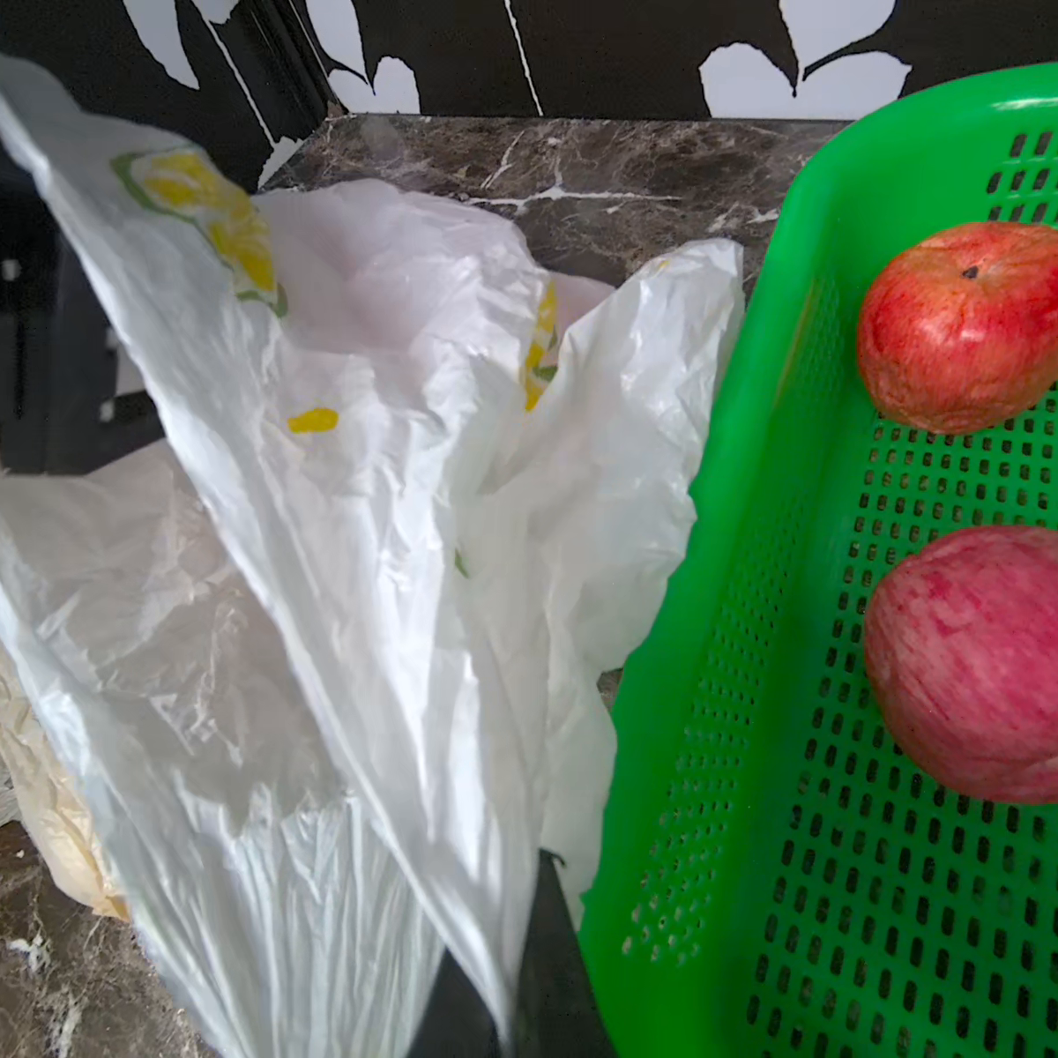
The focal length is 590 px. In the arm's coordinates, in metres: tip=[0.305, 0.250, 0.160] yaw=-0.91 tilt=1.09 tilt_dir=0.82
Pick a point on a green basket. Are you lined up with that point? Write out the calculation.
Green basket: at (825, 909)
Going straight down, the gripper lands at: (534, 886)
Offset right in the picture ≈ 0.064 m
Offset up in the picture ≈ 0.007 m (measured parallel to the ground, though from here the point appears below the landing spot)
Picture right, in the arm's axes = (cos(yaw), sin(yaw)) = (cos(-0.91), sin(-0.91)) = (0.614, -0.790)
Picture up, in the arm's axes = (-sin(yaw), cos(yaw)) = (0.790, 0.614)
Move = offset right × picture right + offset up × picture up = 0.064 × (0.614, -0.790) + 0.007 × (0.790, 0.614) = (0.045, -0.046) m
Goal = tip + move = (0.305, 0.250) + (0.045, -0.046) = (0.350, 0.204) m
Length of the move = √(0.045² + (-0.046)²) = 0.064 m
Lined up (within 0.02 m)? 0.064 ≥ 0.02, so no
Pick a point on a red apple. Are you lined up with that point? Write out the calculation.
Red apple: at (979, 306)
Going straight down, the gripper lands at: (534, 886)
Offset right in the picture ≈ 0.149 m
Offset up in the picture ≈ 0.172 m
Picture right, in the arm's axes = (cos(yaw), sin(yaw)) = (cos(-0.91), sin(-0.91)) = (0.614, -0.790)
Picture up, in the arm's axes = (-sin(yaw), cos(yaw)) = (0.790, 0.614)
Move = offset right × picture right + offset up × picture up = 0.149 × (0.614, -0.790) + 0.172 × (0.790, 0.614) = (0.227, -0.012) m
Goal = tip + move = (0.305, 0.250) + (0.227, -0.012) = (0.532, 0.238) m
Length of the move = √(0.227² + (-0.012)²) = 0.227 m
Lined up (within 0.02 m)? 0.227 ≥ 0.02, so no
